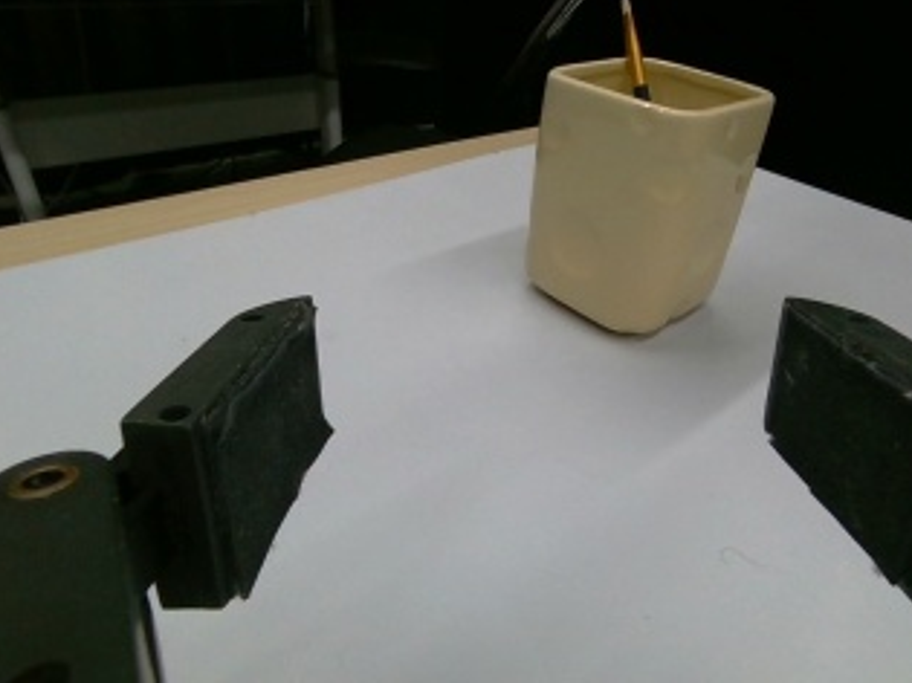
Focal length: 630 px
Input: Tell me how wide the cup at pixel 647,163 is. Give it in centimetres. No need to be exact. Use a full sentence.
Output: From the image, the width of the cup at pixel 647,163 is estimated at 10 cm.
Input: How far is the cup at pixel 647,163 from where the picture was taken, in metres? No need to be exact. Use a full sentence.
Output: The distance between the lens and the cup at pixel 647,163 is 0.25 m.
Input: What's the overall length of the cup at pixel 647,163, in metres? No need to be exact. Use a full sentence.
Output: The maximum extent of the cup at pixel 647,163 is roughly 0.13 m.
